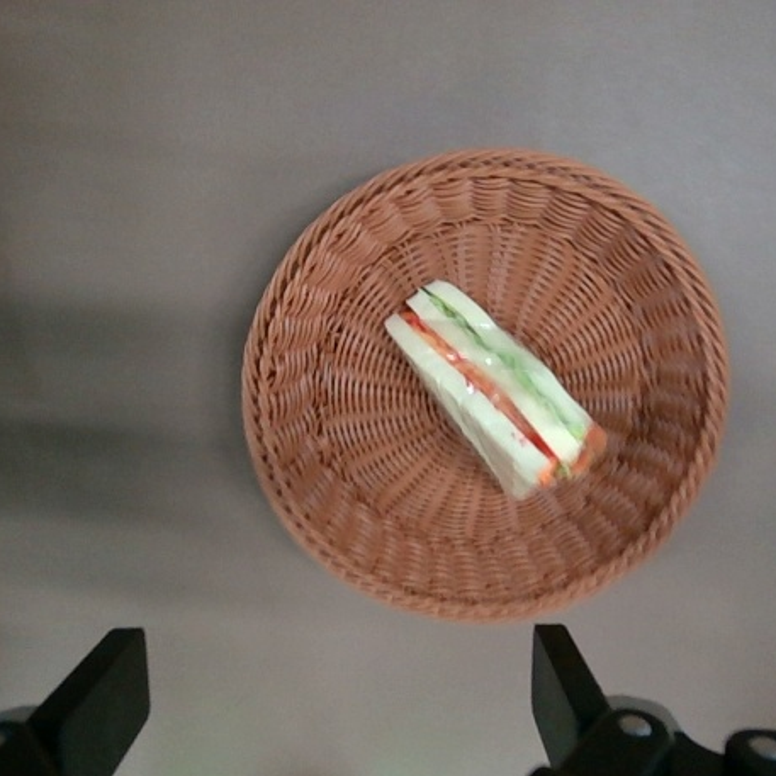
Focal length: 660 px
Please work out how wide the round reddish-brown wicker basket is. About 11.4 in.
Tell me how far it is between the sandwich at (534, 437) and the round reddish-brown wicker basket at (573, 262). It comes to 5.6 in.
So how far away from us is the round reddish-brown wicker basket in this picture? Close to 16.3 in.
